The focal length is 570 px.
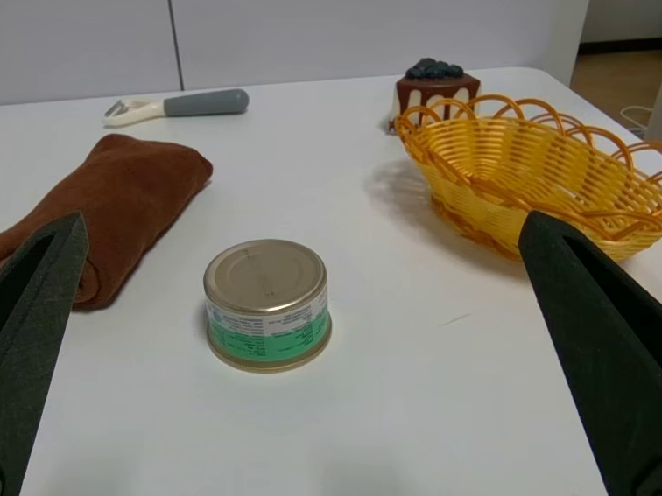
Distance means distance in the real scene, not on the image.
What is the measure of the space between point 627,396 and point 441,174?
261mm

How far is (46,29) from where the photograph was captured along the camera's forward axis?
565 millimetres

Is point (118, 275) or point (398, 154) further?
point (398, 154)

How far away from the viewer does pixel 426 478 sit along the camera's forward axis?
230 mm

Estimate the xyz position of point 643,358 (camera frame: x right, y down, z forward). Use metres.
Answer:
(0.043, 0.016, 0.086)

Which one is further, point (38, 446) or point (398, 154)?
point (398, 154)

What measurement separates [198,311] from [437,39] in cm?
44.5

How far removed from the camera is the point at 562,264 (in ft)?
0.355

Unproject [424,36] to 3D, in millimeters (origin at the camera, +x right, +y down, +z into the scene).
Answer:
(96, -224, 620)

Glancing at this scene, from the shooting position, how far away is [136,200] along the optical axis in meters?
0.345

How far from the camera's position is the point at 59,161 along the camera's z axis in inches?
18.84

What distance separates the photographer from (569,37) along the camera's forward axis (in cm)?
64.4

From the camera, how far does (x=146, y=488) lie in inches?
8.70

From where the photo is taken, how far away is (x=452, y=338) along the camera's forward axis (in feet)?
0.972

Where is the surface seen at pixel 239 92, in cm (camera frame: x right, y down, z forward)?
(-8.9, -15.0, 54.2)

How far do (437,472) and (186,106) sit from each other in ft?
1.405

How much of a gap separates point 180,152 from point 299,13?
264 millimetres

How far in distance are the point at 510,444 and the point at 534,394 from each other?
3.2 centimetres

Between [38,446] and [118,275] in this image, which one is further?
[118,275]

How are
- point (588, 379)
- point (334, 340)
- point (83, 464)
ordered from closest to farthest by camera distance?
point (588, 379)
point (83, 464)
point (334, 340)

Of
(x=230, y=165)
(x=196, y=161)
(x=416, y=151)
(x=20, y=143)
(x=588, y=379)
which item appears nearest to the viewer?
(x=588, y=379)

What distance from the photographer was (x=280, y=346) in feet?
0.872

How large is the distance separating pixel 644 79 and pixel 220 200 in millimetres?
2810
